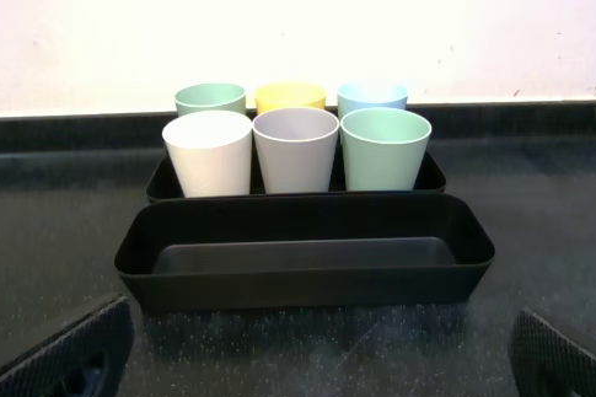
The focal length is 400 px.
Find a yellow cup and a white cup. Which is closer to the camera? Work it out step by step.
Yellow cup: at (285, 95), depth ≈ 40.2 cm
White cup: at (208, 134), depth ≈ 35.6 cm
Comparison: 35.6 < 40.2
Closer to the camera: white cup
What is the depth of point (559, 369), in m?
0.079
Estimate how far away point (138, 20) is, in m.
0.413
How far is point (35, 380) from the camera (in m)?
0.066
